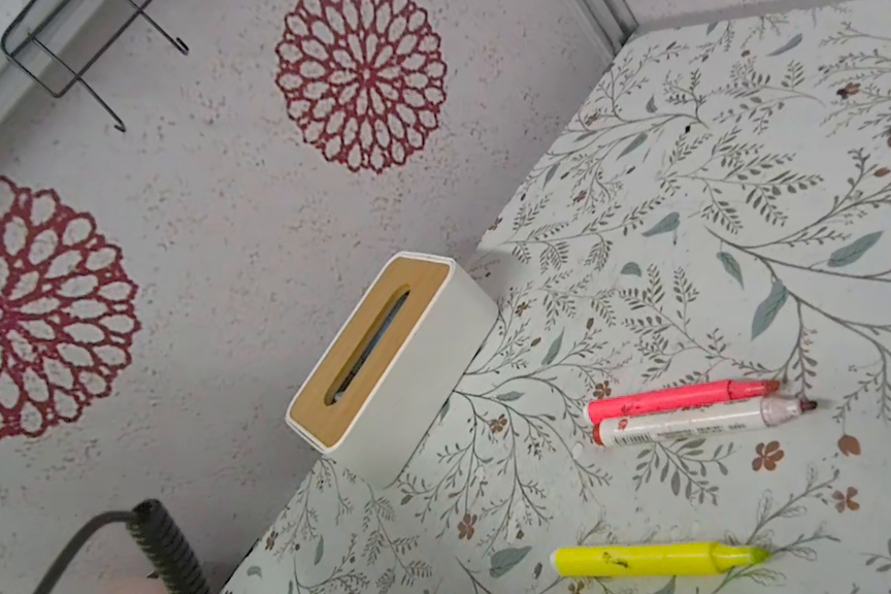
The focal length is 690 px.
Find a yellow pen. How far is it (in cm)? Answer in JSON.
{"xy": [658, 559], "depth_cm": 34.7}
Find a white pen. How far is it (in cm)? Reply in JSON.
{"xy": [696, 425], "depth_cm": 37.8}
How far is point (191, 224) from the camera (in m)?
0.625
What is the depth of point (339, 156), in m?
0.675
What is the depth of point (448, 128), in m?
0.722
